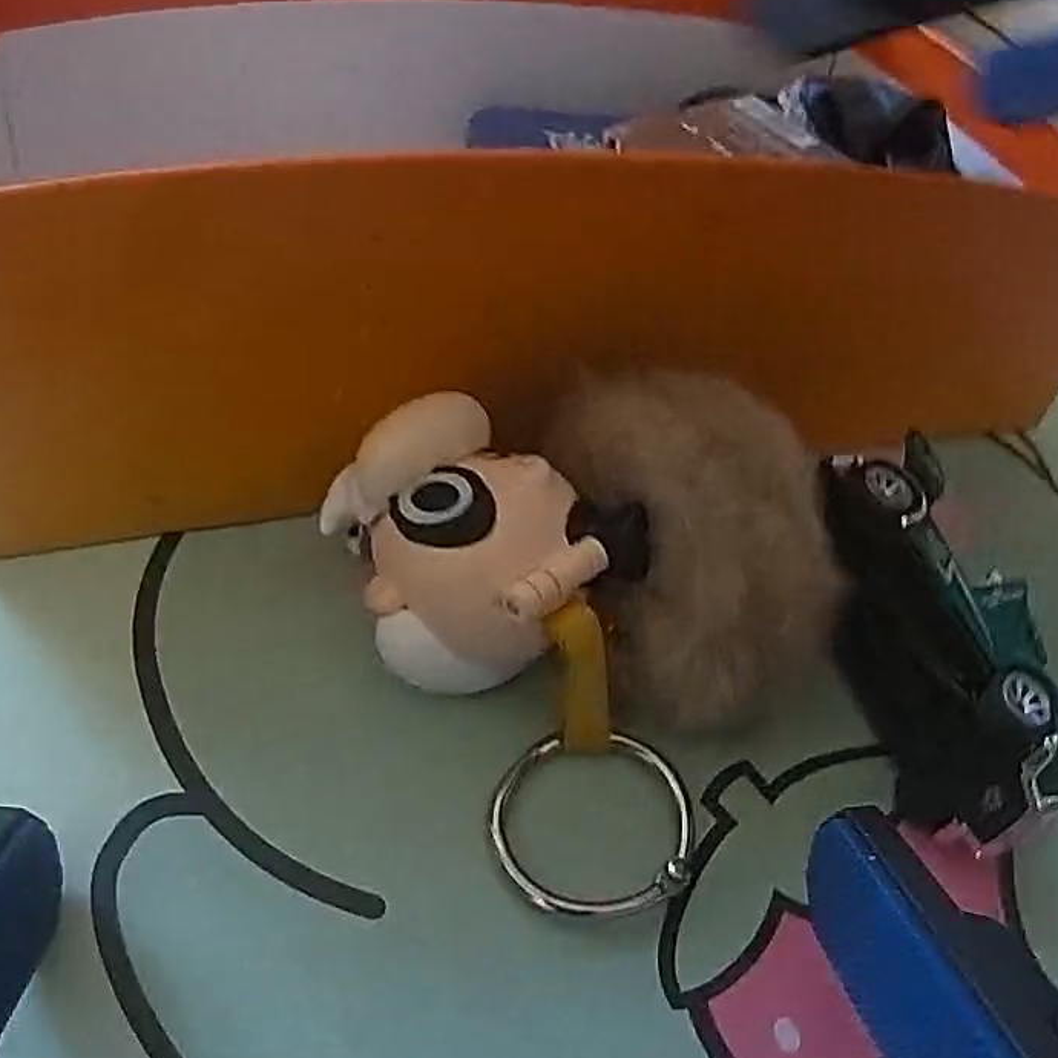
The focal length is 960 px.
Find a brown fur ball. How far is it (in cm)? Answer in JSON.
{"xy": [727, 621], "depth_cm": 12.1}
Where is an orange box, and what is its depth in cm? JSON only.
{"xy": [174, 220], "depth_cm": 10.5}
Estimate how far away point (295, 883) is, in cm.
11.1
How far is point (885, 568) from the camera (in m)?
0.137
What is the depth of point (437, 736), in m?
0.128
